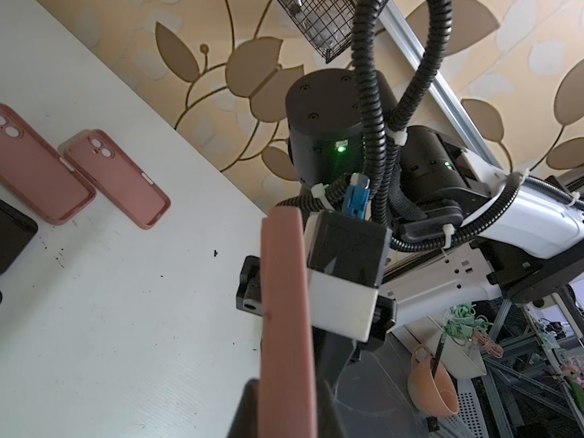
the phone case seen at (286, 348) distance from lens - 78 millimeters.
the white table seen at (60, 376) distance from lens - 345 millimeters.
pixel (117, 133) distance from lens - 542 millimeters.
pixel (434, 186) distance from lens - 260 millimeters.
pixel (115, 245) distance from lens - 452 millimeters.
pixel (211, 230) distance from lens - 602 millimeters.
